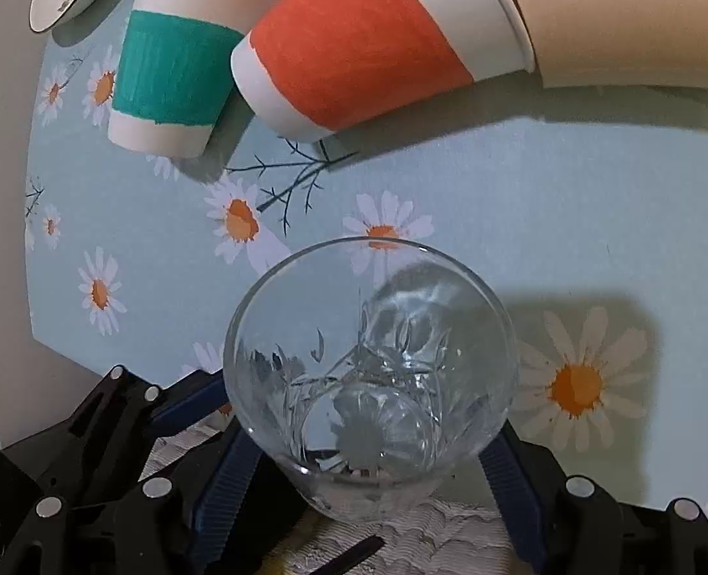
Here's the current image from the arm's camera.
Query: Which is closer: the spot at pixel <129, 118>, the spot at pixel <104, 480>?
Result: I'd say the spot at pixel <104, 480>.
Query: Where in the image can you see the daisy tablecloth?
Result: <565, 191>
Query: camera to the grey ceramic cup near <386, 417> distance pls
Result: This photo doesn't show any grey ceramic cup.
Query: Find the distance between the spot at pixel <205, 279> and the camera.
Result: It's 21.1 centimetres away.
